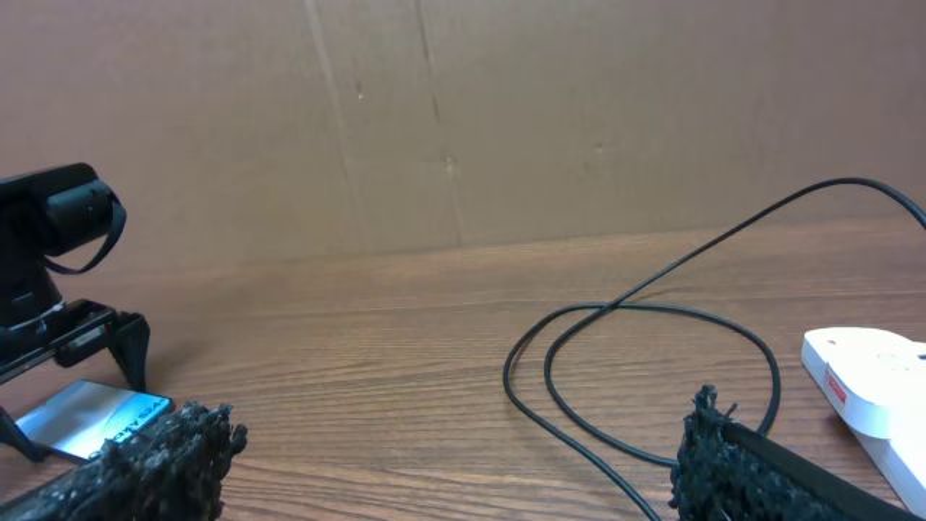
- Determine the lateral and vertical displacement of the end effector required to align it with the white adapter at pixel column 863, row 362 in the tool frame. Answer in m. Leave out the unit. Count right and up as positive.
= [0.24, -0.10]
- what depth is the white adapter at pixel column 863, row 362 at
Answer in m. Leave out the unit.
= 0.28
